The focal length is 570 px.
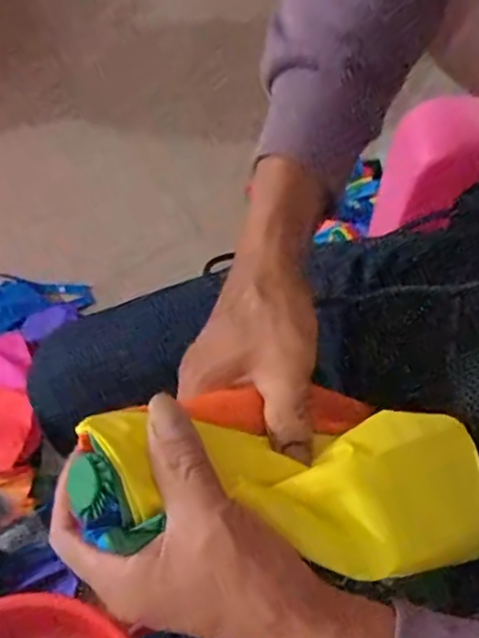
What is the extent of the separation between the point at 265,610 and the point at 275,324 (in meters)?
0.152

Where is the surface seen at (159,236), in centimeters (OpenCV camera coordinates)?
(-13.6, -12.4, 106.4)

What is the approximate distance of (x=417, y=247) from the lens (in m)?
0.463

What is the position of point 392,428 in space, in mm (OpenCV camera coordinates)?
(79, 58, 283)

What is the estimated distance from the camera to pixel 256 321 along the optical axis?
1.038 ft

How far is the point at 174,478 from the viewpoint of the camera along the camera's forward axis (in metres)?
0.243

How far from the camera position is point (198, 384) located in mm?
316

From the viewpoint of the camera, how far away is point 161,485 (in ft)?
0.805

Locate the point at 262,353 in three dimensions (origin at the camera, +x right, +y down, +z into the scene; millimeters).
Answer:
(13, 22, 312)

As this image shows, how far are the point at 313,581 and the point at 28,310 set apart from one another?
0.870 metres

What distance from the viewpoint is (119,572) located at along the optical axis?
0.237 metres

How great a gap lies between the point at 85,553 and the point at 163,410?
74 mm

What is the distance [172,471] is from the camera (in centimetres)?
24.6

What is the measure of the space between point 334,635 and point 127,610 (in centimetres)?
9.5

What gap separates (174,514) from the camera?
9.28 inches

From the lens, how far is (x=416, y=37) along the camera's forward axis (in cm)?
38.5
